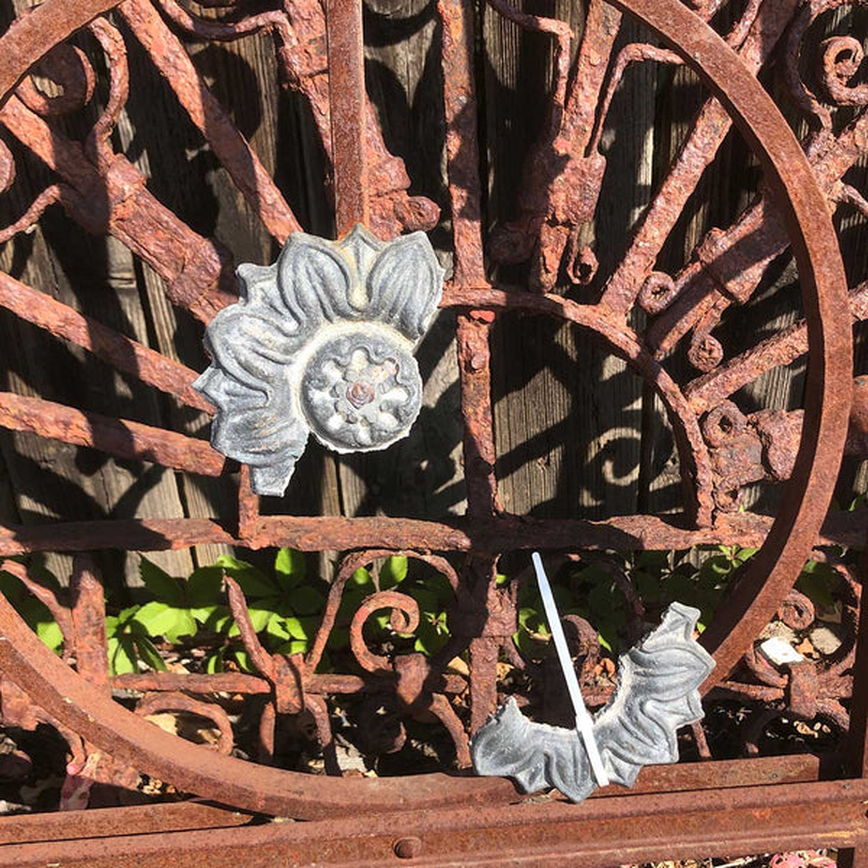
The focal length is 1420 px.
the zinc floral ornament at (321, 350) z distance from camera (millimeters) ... 608
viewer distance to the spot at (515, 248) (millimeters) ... 788
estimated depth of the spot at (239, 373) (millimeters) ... 602
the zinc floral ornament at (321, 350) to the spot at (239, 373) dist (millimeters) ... 36
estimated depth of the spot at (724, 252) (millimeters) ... 802
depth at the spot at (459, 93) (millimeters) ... 755
